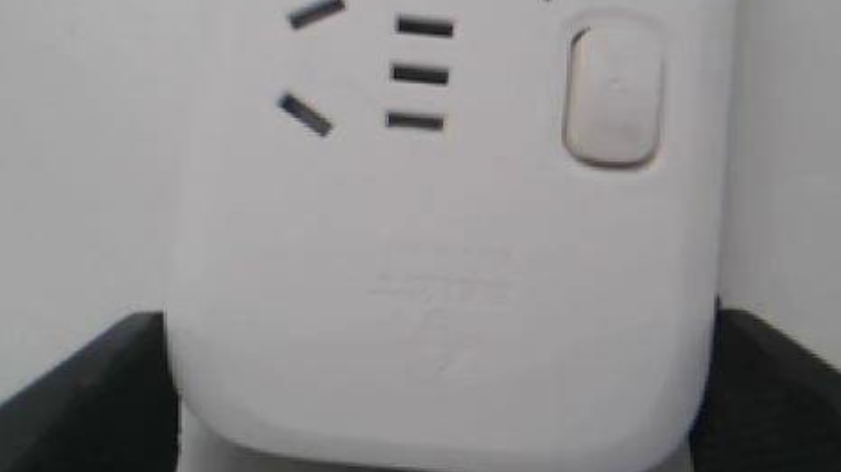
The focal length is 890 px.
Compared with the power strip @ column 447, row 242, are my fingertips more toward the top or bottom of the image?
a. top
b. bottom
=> b. bottom
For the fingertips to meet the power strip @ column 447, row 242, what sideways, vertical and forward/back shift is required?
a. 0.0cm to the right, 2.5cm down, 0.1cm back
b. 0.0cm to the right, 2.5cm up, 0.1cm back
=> b. 0.0cm to the right, 2.5cm up, 0.1cm back
